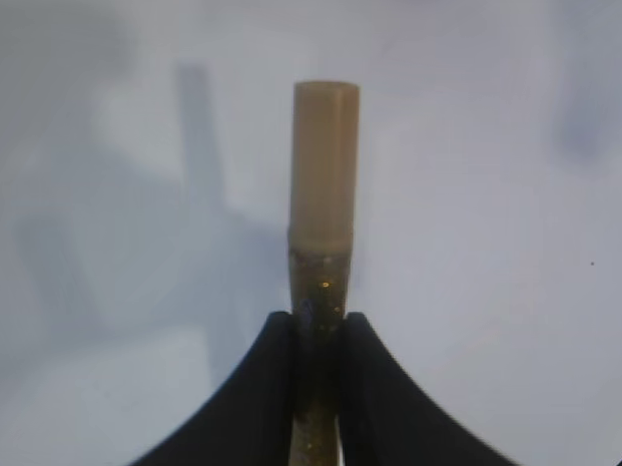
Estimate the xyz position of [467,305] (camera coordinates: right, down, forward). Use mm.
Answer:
(66, 31, 212)

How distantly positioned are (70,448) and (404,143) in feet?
0.60

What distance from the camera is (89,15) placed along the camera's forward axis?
0.18 m

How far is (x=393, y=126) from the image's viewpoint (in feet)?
0.65

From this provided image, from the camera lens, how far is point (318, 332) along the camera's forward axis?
0.11 meters

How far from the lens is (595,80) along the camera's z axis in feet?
0.66

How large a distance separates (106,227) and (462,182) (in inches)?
5.65

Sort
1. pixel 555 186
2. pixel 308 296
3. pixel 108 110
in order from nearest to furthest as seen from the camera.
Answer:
pixel 308 296
pixel 108 110
pixel 555 186

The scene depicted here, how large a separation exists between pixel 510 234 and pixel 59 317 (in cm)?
18.6

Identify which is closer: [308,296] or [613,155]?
[308,296]

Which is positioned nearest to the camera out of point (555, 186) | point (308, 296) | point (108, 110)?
point (308, 296)

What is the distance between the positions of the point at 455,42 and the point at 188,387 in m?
0.17

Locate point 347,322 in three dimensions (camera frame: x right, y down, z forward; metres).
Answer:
(0.008, 0.020, 0.111)

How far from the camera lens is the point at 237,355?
0.675ft

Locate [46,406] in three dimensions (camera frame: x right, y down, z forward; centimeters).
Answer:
(-10.6, 6.9, 20.2)

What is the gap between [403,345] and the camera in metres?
0.21

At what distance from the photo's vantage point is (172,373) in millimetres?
204

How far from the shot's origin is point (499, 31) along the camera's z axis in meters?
0.19

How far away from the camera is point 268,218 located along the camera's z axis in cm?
19.8

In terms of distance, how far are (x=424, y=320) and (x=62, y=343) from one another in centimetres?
14.7

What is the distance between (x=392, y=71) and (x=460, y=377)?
13.2 cm

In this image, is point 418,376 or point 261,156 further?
point 418,376

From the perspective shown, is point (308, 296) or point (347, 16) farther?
point (347, 16)
